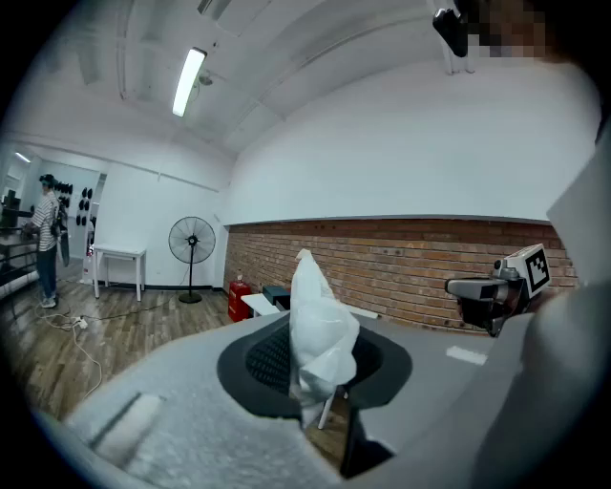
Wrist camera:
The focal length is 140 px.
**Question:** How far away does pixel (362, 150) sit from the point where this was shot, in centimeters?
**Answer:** 99.0 centimeters

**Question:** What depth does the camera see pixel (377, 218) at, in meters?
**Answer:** 0.950 meters

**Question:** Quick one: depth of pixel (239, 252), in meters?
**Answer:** 2.401 meters

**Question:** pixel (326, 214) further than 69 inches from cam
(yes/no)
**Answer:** no

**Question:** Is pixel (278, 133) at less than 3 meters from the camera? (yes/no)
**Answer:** yes

